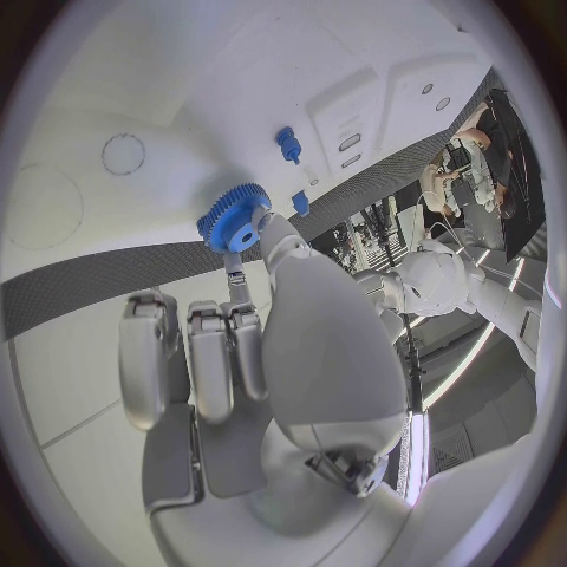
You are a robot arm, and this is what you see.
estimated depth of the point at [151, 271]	19.2 cm
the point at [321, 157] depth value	14.1 cm
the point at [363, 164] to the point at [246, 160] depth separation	7.7 cm
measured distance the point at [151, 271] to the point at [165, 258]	3.5 cm
